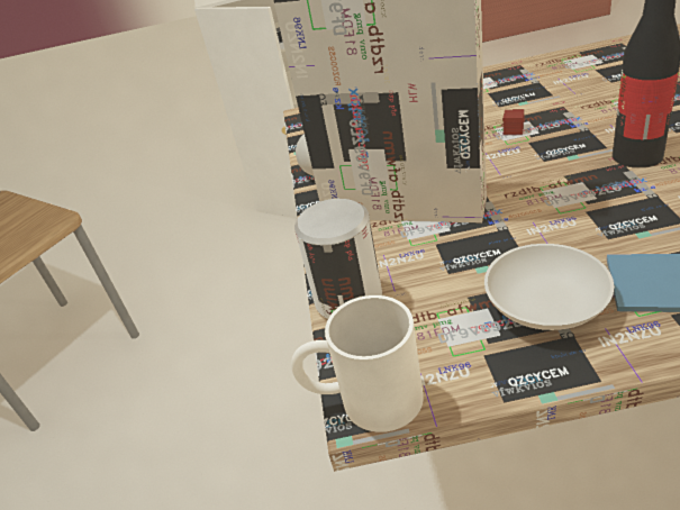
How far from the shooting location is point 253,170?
7.341 feet

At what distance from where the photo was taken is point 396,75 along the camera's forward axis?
0.64 meters

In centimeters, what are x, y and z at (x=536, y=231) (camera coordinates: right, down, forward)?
(22.4, -2.6, 69.6)

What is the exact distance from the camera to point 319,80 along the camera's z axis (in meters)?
0.67

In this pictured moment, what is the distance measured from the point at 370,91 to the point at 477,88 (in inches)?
4.44

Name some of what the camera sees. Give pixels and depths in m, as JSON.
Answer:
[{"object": "mug", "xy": [370, 380], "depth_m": 0.481}, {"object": "tile", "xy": [654, 282], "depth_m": 0.595}, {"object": "bowl", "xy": [549, 285], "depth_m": 0.620}, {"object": "block", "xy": [513, 121], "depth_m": 0.861}]

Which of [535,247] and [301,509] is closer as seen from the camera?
[535,247]

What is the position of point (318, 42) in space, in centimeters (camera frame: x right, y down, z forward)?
(-2.2, -22.2, 63.7)

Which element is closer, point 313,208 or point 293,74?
point 313,208

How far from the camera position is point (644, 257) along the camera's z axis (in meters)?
0.62

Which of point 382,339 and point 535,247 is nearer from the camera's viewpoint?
point 382,339

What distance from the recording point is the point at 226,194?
2.52 meters

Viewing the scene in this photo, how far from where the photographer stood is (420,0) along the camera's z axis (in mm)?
582

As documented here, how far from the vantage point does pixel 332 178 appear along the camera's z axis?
744 mm

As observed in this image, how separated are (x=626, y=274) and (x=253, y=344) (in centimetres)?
133.5

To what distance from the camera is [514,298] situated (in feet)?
2.02

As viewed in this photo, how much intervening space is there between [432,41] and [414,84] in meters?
0.05

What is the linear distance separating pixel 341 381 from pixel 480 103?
0.34m
